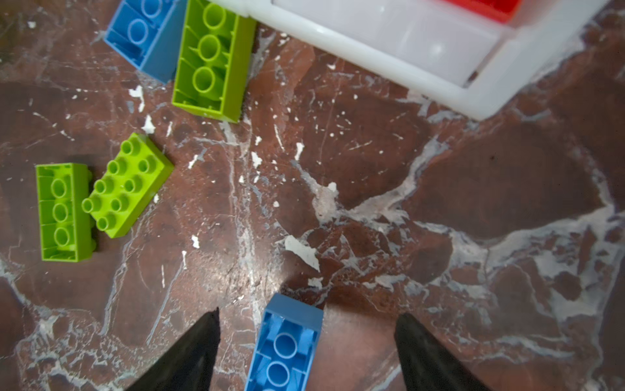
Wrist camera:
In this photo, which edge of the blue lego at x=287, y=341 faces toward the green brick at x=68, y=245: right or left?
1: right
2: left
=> 2
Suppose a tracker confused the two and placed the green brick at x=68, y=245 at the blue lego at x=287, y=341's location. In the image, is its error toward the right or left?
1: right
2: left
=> 1
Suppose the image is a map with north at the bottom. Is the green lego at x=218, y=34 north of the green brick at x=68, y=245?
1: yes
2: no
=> 2
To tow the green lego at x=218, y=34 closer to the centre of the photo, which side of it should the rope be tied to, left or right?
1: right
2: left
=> 1
